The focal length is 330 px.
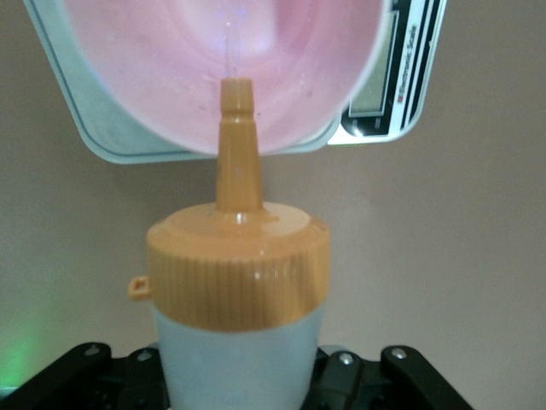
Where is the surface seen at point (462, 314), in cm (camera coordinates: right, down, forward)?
(20.5, 11.8, 35.8)

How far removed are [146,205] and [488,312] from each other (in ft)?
1.203

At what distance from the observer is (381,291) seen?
32.9 cm

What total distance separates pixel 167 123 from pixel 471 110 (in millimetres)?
197

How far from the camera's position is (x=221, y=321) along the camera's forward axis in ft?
0.238

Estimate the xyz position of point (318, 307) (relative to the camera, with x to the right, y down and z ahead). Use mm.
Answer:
(13, 29, 95)

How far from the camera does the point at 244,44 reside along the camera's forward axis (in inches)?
6.64

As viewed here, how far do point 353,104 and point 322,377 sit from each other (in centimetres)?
15.0

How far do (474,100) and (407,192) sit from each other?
0.078 m

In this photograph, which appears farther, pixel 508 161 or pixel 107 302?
pixel 107 302

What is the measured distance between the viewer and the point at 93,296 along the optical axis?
316 millimetres

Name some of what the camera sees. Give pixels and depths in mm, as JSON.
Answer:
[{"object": "bottle", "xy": [238, 342], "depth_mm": 74}]

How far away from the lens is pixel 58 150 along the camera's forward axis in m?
0.226

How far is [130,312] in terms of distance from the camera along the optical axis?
33.2 centimetres

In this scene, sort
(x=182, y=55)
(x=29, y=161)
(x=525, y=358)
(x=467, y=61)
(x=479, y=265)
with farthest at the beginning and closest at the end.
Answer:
(x=525, y=358), (x=479, y=265), (x=29, y=161), (x=467, y=61), (x=182, y=55)

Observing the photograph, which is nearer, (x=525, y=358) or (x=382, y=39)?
(x=382, y=39)

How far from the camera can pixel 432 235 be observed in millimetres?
287

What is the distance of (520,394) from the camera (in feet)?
1.567
